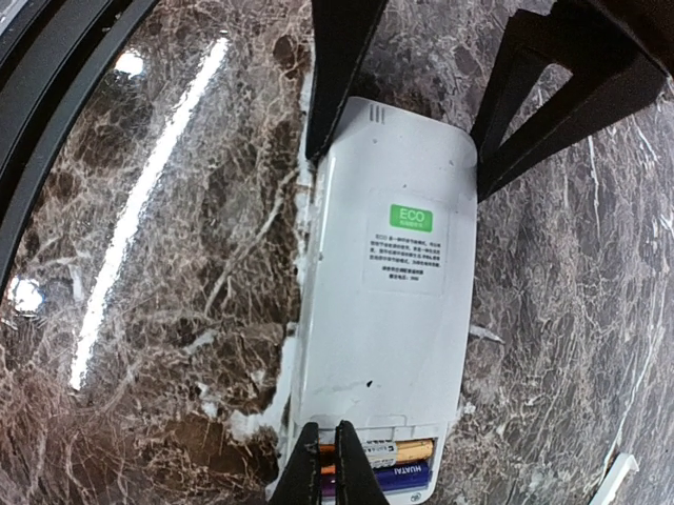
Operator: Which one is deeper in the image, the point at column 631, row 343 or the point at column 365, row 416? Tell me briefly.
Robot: the point at column 631, row 343
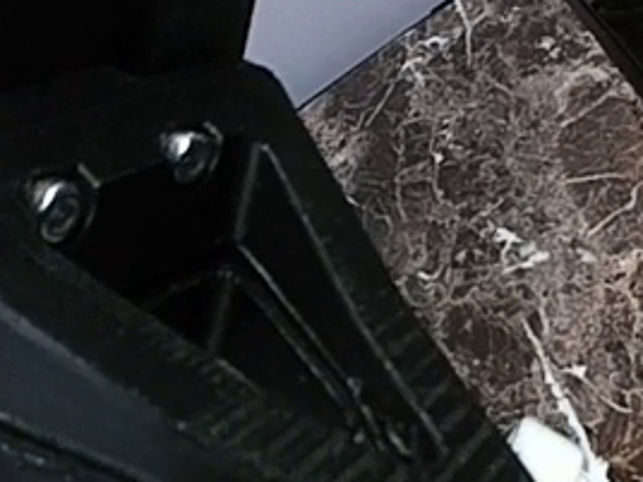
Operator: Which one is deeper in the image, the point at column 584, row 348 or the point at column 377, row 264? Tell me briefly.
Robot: the point at column 584, row 348
